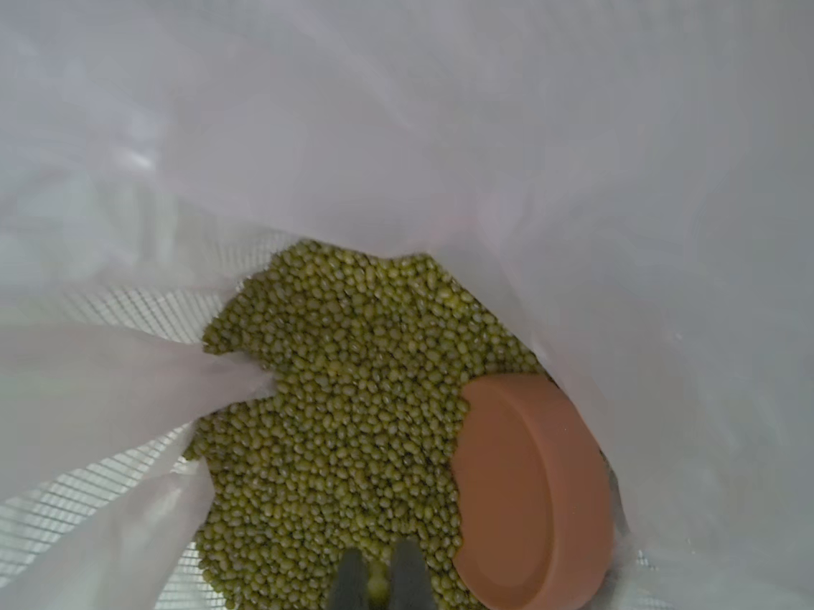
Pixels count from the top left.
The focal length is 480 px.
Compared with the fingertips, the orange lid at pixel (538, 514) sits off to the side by 6.1 centimetres to the right.
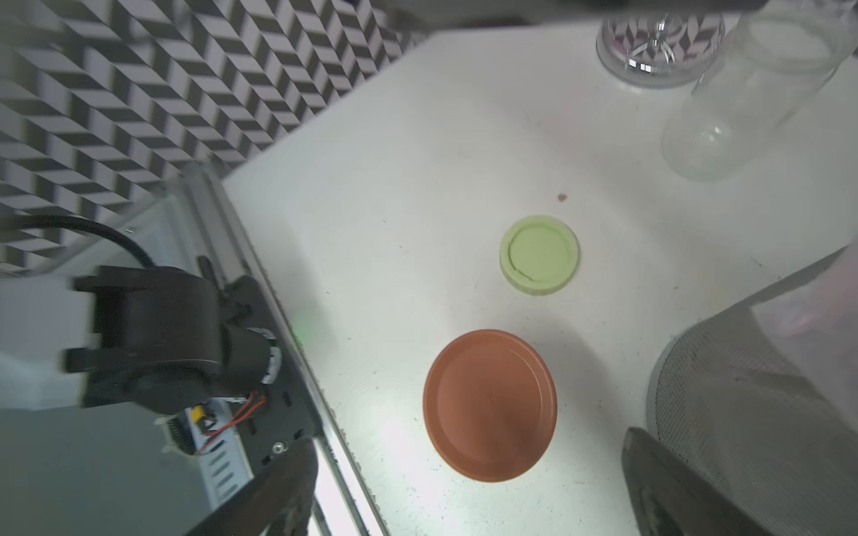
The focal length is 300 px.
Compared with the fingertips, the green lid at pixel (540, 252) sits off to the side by 9.4 centimetres to the right.
